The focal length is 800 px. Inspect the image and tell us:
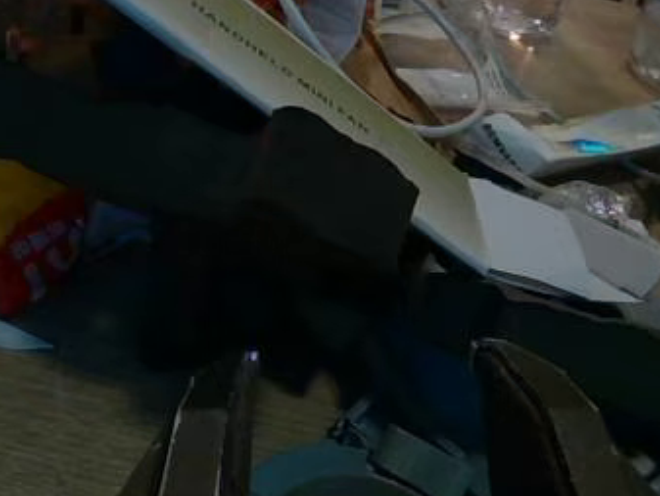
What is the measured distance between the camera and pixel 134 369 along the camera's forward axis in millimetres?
190

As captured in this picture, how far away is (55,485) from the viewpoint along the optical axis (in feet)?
0.523

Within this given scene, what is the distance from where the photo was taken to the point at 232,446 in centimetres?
8.2

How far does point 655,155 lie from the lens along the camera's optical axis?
32.0 cm

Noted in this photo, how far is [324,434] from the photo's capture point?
0.185m

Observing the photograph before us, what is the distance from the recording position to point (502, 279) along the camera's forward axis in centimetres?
17.7

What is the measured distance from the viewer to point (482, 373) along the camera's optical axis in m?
0.104

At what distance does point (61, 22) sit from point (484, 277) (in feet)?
0.399

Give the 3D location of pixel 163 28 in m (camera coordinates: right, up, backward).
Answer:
(-0.031, 0.041, -0.149)

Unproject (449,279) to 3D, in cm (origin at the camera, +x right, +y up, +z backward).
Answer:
(2.6, -0.7, -17.3)

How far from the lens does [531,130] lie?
0.305m

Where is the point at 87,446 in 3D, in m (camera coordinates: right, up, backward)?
(-0.053, -0.043, -0.169)

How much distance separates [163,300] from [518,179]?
14.7 centimetres

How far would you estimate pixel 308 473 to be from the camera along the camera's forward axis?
17.0 centimetres
